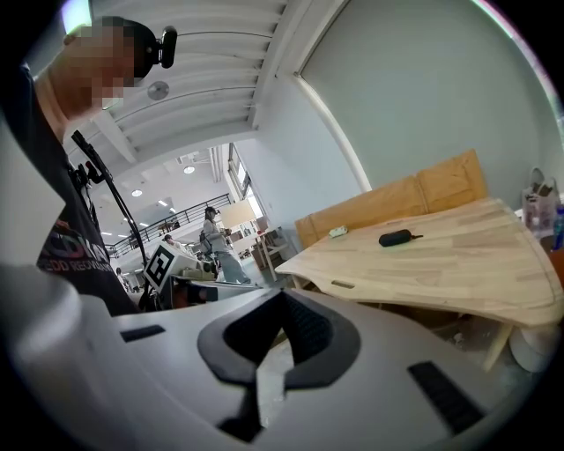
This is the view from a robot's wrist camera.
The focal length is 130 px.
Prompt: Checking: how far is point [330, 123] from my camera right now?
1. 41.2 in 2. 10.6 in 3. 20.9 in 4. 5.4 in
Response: 1. 41.2 in

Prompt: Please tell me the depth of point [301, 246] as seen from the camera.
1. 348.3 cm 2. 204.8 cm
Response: 2. 204.8 cm

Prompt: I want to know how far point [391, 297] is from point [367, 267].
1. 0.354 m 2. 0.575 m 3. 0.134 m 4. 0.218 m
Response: 4. 0.218 m

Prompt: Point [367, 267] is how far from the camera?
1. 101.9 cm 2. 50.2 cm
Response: 2. 50.2 cm

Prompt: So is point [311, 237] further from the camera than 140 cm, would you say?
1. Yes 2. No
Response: 1. Yes

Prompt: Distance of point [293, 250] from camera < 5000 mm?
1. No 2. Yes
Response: 2. Yes

